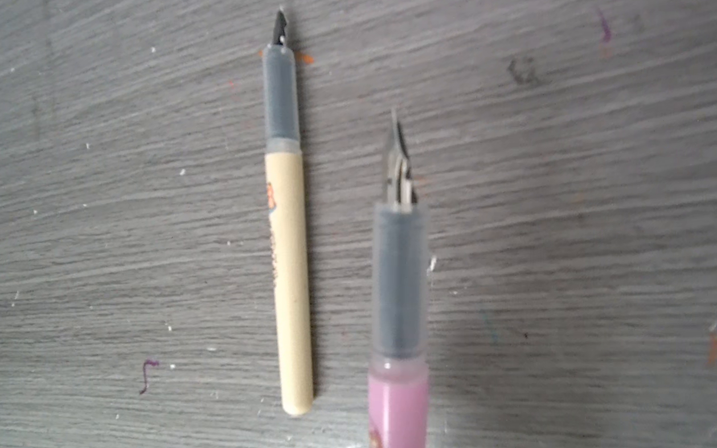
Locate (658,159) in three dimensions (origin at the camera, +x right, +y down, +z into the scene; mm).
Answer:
(78, -15, 93)

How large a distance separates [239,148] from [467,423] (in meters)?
0.117

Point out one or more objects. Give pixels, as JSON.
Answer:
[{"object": "pink pen", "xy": [399, 411]}]

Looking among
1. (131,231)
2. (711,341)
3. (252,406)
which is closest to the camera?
(711,341)

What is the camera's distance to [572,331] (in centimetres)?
9.9

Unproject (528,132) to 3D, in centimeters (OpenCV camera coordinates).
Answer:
(4.8, -2.4, 10.6)

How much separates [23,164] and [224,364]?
0.137m

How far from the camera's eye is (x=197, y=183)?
154 mm

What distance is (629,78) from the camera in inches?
3.82

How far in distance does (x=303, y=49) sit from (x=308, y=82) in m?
0.011

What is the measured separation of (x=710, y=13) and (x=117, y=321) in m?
0.221

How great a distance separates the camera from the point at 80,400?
0.585 feet

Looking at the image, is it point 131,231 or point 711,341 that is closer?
point 711,341

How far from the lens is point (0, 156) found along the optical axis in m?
0.204

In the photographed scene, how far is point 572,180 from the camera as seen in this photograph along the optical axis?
0.101m

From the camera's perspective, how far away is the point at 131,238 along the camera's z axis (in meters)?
0.168

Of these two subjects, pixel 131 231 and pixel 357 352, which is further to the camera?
pixel 131 231

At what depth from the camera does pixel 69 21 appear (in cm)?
18.6
